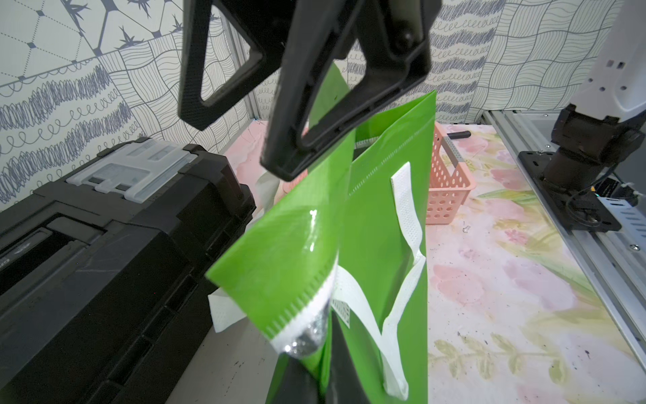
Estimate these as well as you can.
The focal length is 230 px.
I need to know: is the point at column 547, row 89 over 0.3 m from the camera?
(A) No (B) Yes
B
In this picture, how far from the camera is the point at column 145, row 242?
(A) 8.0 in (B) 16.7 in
A
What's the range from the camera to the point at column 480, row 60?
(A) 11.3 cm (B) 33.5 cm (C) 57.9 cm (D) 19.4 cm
C
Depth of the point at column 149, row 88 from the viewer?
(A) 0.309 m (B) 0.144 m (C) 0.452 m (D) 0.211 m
C
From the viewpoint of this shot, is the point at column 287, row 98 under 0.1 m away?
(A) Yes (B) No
A
